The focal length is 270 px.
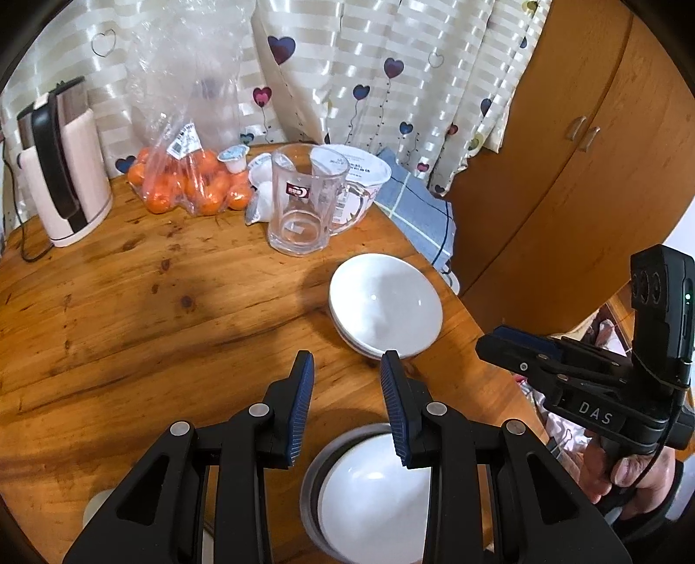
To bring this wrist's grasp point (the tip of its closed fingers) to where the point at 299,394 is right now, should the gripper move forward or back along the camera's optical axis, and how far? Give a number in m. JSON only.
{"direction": "back", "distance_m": 0.039}

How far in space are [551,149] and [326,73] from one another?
702 mm

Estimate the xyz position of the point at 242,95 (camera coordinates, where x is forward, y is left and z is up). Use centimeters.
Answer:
(40.3, 20.8, 39.6)

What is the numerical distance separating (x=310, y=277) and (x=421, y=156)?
28.32 inches

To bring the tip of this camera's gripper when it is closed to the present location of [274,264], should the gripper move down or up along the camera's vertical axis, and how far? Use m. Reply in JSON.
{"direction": "up", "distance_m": 0.067}

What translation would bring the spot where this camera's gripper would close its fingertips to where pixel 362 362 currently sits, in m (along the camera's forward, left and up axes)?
(0.136, -0.018, -0.038)

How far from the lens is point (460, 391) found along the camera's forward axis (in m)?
0.27

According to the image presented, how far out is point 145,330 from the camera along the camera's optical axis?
0.719 ft

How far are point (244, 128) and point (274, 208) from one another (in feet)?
1.15

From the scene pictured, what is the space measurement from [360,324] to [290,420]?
18.5cm

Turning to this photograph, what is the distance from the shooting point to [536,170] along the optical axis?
24.88 inches

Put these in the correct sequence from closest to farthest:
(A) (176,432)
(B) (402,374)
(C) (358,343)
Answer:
(A) (176,432) < (B) (402,374) < (C) (358,343)

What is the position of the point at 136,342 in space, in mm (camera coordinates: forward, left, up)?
(209, 215, -53)

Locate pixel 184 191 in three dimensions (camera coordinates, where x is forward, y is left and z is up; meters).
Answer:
(0.308, 0.227, 0.140)

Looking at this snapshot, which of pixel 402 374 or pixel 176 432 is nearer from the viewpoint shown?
pixel 176 432

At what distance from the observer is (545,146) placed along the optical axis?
56.8 cm

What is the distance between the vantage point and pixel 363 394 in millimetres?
246

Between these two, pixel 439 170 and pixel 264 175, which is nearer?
pixel 264 175

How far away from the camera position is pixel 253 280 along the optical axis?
0.29 m

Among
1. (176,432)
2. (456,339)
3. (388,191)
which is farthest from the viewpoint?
(388,191)

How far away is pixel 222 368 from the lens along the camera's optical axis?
8.86 inches

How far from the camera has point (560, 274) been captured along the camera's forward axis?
2.236 ft

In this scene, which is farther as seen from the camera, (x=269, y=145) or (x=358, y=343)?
(x=269, y=145)

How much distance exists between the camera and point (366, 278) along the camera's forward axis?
27.0cm

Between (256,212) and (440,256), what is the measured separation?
1.772ft

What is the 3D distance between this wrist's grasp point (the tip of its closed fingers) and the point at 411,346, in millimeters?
116

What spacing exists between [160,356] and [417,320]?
0.866 feet
